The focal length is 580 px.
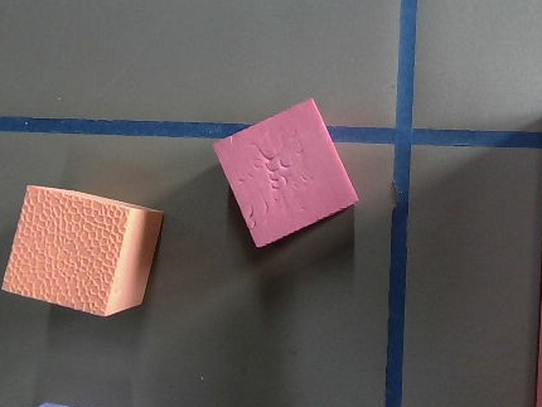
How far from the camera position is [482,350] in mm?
355

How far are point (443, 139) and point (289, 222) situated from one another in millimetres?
121

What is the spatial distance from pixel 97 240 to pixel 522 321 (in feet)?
0.840

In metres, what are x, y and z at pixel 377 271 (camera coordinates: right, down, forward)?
(0.067, 0.043, 0.363)

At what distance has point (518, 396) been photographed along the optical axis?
1.153 ft

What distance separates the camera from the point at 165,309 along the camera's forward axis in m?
0.375

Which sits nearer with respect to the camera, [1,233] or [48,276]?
[48,276]

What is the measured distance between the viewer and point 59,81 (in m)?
0.388

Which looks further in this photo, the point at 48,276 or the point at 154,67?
the point at 154,67

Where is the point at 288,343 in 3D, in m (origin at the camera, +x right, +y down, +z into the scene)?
(0.011, 0.088, 0.367)

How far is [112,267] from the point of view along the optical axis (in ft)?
1.042

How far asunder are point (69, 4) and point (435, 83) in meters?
0.246

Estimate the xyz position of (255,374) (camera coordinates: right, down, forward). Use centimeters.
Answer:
(-1.0, 10.8, 36.8)

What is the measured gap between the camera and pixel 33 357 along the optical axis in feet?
1.256

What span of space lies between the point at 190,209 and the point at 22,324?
0.134m

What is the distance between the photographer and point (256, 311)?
36.9 centimetres

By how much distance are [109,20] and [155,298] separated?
0.185m

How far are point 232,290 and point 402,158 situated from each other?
137 millimetres

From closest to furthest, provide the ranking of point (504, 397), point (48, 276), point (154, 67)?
point (48, 276) < point (504, 397) < point (154, 67)

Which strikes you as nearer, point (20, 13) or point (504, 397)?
point (504, 397)

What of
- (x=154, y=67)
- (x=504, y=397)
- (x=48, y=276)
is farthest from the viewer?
(x=154, y=67)

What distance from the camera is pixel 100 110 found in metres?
0.385

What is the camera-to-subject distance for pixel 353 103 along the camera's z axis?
14.50 inches
